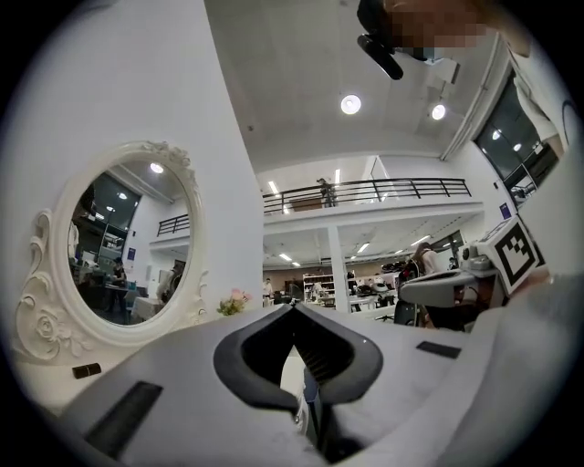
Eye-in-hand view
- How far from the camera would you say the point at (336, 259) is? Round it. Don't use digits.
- Two hundred ninety-seven centimetres
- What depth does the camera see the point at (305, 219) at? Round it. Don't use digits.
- Three hundred forty-six centimetres
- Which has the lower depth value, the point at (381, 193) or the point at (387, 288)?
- The point at (387, 288)
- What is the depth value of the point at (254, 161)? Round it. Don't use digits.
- Four hundred seventy centimetres
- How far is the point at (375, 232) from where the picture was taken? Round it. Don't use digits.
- Three hundred seventy-one centimetres
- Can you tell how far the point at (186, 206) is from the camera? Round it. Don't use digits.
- Fifty-three centimetres
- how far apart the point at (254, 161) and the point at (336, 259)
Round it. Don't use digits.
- Four hundred forty-one centimetres
